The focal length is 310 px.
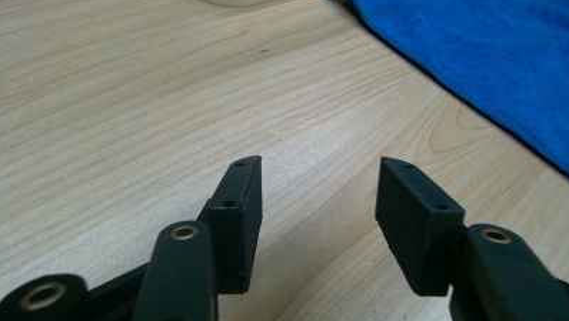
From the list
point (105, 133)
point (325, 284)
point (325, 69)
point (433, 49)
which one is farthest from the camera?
point (433, 49)

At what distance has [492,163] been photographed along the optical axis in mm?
171

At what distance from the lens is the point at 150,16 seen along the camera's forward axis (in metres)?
0.19

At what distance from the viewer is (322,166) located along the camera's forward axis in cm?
15.1

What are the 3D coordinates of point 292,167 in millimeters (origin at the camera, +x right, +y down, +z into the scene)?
(4, 3, 148)

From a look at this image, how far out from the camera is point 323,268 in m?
0.12

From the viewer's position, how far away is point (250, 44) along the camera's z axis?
0.19m

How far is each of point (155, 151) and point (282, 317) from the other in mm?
89

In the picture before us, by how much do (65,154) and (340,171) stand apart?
0.12 m

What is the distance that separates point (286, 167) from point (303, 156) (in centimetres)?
1.1

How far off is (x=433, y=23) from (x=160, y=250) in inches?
9.93

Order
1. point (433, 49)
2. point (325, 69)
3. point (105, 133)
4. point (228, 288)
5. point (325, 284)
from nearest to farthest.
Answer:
point (228, 288) < point (325, 284) < point (105, 133) < point (325, 69) < point (433, 49)

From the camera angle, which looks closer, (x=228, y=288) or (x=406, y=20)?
(x=228, y=288)

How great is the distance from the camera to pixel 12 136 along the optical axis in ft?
0.44

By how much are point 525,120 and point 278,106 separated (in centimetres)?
15.9

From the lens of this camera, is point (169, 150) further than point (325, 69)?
No

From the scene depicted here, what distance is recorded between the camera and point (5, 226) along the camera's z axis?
11.5 cm

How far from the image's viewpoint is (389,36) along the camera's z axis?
0.707 feet

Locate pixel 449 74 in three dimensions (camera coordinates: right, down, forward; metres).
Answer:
(0.110, -0.057, 0.205)

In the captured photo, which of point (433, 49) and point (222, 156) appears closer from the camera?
point (222, 156)

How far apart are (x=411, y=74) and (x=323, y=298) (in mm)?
152

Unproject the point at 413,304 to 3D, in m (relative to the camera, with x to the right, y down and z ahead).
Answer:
(0.053, 0.059, 0.124)

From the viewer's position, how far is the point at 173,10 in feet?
0.65
